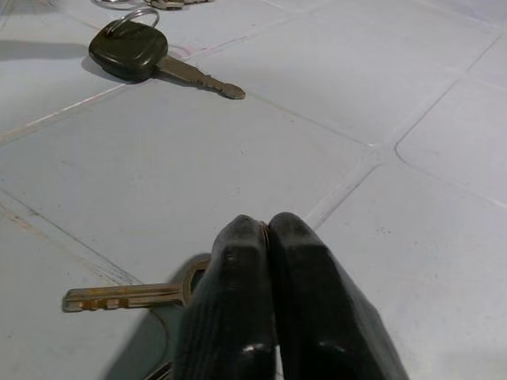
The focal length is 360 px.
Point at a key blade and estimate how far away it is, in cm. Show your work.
Location: (170, 65)
Edge pixels: (160, 61), (244, 97)
Apparent size = √((244 - 160)² + (97 - 61)²) = 91 px
Actual size ≈ 4.7 cm
Distance = focal length × actual size / apparent size = 360 × 4.7 / 91 = 18.6 cm
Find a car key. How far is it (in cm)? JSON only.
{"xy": [128, 49], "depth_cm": 17.4}
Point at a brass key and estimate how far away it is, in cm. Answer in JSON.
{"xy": [130, 296], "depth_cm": 10.3}
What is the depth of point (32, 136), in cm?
14.4
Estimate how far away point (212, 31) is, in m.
0.206
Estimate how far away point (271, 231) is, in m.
0.100
